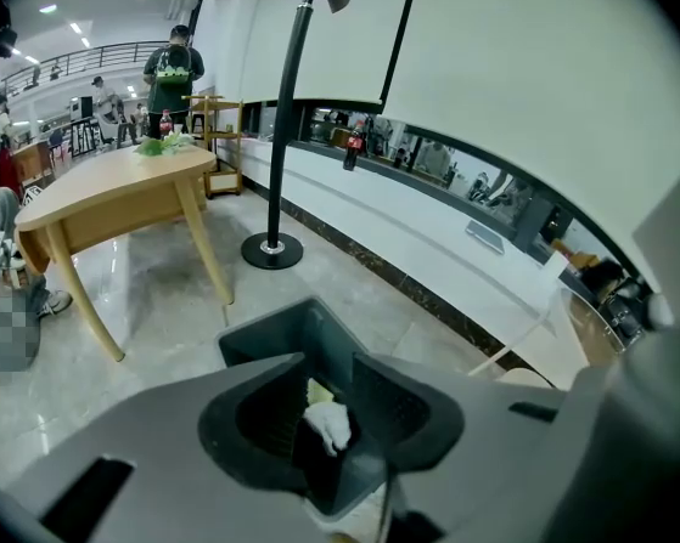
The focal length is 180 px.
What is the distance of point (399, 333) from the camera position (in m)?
0.655

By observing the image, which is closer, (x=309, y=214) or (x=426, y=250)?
(x=426, y=250)

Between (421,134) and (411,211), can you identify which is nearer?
(411,211)

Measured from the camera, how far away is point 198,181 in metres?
0.322

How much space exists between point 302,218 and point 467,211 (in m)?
0.903

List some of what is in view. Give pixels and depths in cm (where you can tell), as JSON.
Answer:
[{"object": "bin", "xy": [297, 323], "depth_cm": 31.5}, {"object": "white trash", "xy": [330, 425]}]

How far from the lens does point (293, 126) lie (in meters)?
1.213

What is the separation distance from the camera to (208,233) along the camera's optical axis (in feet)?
2.691

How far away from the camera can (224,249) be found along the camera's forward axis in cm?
76.4

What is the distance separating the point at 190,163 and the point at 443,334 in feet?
3.194

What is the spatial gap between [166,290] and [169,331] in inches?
7.25

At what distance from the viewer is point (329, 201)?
0.900 meters

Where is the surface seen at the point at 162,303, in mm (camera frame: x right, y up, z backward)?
(-602, -114, -470)

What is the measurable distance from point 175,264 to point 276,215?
0.483 metres

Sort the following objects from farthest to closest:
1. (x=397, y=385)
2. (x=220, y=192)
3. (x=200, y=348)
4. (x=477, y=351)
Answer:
(x=220, y=192)
(x=477, y=351)
(x=200, y=348)
(x=397, y=385)

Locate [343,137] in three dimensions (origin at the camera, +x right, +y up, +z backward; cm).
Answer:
(3.9, 110.3, -130.8)

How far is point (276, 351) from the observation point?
0.308 m

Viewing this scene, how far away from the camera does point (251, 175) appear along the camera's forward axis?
1.309 m
